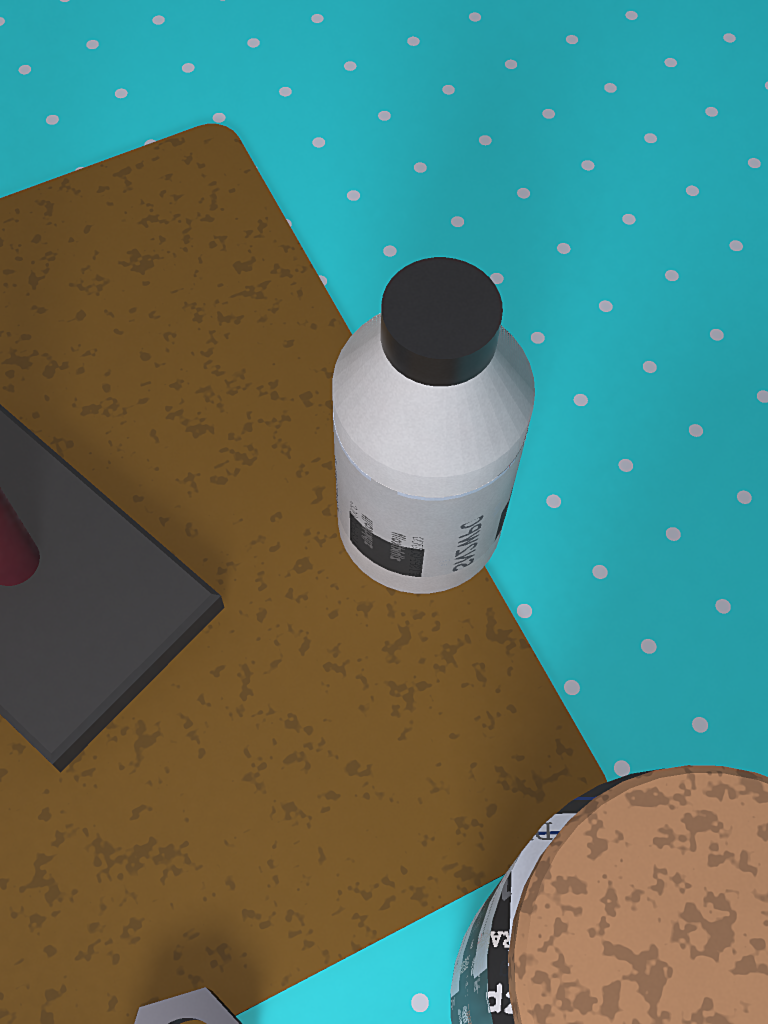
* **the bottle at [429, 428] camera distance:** 12 in
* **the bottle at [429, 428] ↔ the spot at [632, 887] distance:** 5 in
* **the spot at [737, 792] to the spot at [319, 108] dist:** 14 in
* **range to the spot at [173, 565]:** 15 in
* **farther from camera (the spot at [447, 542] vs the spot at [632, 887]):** the spot at [447, 542]
